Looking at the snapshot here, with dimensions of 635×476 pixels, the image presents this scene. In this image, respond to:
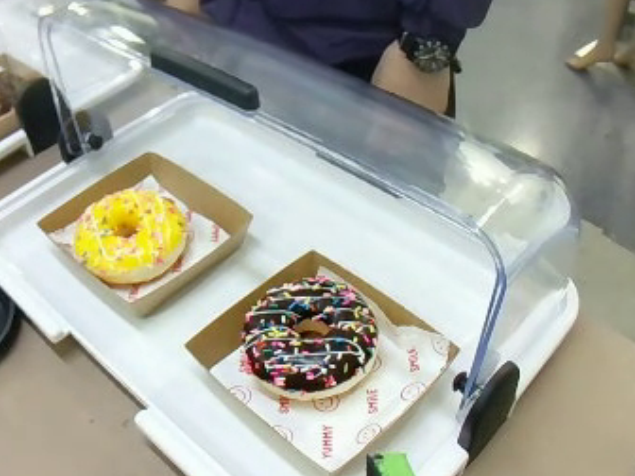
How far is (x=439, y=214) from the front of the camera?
1.124ft

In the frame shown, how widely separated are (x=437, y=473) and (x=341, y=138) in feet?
0.681

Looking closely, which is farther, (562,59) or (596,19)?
(596,19)

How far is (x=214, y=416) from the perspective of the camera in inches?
17.89

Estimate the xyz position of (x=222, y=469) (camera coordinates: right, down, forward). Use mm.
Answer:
(-57, 144, 404)

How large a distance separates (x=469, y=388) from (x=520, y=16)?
2805 millimetres

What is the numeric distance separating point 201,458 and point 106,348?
13.3 cm

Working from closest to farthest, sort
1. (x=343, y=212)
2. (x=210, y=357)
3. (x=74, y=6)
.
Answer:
(x=210, y=357)
(x=74, y=6)
(x=343, y=212)

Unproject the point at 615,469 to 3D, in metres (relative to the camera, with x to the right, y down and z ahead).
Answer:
(0.210, 0.156, 0.425)

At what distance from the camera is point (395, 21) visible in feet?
2.618

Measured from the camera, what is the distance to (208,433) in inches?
17.50

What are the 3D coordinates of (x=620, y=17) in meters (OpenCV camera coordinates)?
(1.150, -0.813, 2.301)

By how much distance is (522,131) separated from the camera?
2.220m

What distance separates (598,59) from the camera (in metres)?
2.464

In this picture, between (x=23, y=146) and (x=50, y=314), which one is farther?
(x=23, y=146)

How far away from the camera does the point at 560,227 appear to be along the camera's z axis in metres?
0.364

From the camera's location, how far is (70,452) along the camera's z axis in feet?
1.429

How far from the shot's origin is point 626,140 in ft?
7.175

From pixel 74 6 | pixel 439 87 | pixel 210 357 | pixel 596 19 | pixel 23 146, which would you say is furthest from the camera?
pixel 596 19

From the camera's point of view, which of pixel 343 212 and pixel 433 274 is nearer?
pixel 433 274

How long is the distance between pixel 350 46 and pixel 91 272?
0.449 meters

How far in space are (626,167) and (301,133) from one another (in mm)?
1997
